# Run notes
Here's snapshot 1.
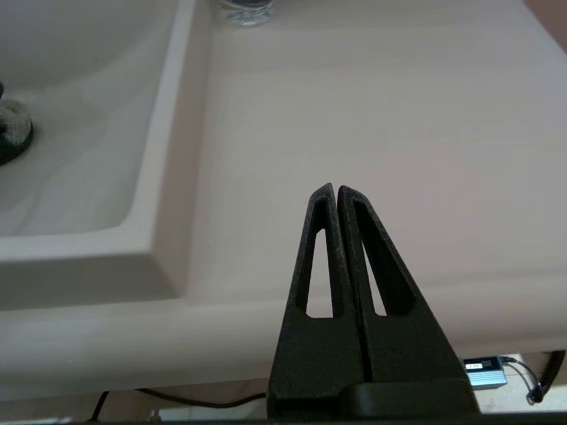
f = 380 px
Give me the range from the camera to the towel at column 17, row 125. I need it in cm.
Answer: 39.1 cm
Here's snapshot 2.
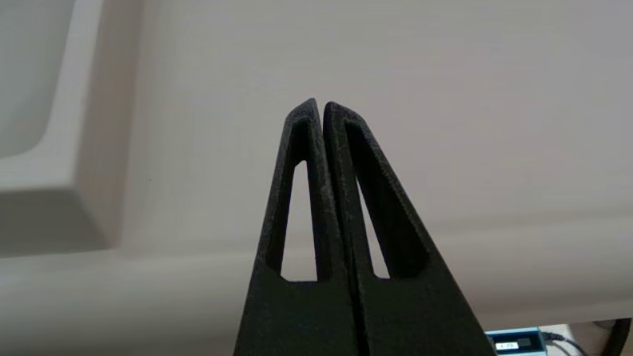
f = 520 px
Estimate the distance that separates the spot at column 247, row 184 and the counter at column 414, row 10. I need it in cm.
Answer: 16.8 cm
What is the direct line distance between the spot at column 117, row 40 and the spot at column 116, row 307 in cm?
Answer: 13.8 cm
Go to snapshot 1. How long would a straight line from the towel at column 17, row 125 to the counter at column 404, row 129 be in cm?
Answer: 37.3 cm
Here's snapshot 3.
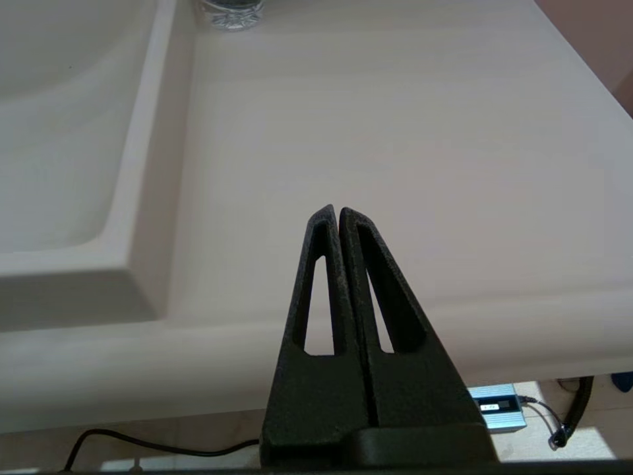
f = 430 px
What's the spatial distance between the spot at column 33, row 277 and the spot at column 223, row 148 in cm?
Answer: 16.9 cm
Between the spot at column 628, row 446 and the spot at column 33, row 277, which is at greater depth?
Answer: the spot at column 628, row 446
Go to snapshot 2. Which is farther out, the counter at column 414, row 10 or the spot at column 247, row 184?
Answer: the counter at column 414, row 10
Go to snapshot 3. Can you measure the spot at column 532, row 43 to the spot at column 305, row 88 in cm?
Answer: 23.2 cm
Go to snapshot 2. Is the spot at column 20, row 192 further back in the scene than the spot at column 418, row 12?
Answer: nope
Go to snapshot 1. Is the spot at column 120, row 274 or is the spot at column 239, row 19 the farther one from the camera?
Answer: the spot at column 239, row 19
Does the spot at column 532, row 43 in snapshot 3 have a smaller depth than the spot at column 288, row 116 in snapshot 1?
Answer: nope
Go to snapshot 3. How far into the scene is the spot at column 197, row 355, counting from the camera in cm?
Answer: 23.0 cm
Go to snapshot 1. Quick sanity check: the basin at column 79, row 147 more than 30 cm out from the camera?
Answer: yep
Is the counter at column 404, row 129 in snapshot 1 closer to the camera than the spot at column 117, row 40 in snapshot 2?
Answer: nope
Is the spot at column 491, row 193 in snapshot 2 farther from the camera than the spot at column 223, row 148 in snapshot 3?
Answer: nope
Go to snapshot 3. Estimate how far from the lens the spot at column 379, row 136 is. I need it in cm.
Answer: 33.7 cm
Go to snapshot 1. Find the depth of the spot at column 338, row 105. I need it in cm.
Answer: 34.0 cm
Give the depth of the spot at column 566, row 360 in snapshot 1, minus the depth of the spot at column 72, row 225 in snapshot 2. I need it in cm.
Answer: 78.6 cm
